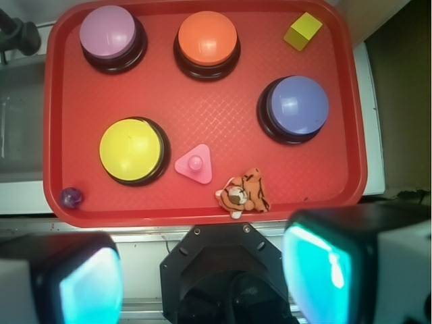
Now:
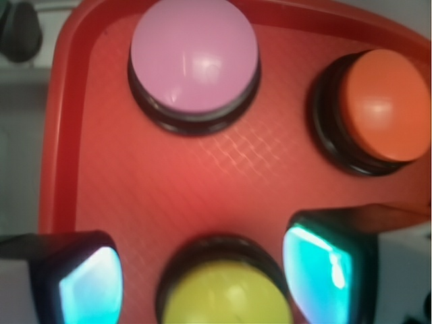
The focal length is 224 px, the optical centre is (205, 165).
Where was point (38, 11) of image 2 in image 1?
[37, 27]
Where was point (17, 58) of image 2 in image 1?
[28, 52]
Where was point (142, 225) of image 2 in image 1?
[95, 120]
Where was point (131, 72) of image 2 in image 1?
[81, 45]
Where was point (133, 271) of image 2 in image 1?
[91, 143]
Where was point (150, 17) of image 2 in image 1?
[86, 20]
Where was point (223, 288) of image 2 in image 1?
[123, 127]
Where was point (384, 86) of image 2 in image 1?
[196, 30]
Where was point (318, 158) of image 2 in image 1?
[181, 76]
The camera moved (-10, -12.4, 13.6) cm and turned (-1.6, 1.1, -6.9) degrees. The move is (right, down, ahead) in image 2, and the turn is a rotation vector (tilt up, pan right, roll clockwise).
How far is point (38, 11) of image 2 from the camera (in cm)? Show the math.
Same point in image 1: (37, 27)
Lens distortion: too large to triangulate
Estimated depth ≈ 16.1 cm
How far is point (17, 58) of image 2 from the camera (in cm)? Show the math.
Same point in image 1: (28, 52)
Lens distortion: too large to triangulate
Estimated depth ≈ 15.0 cm
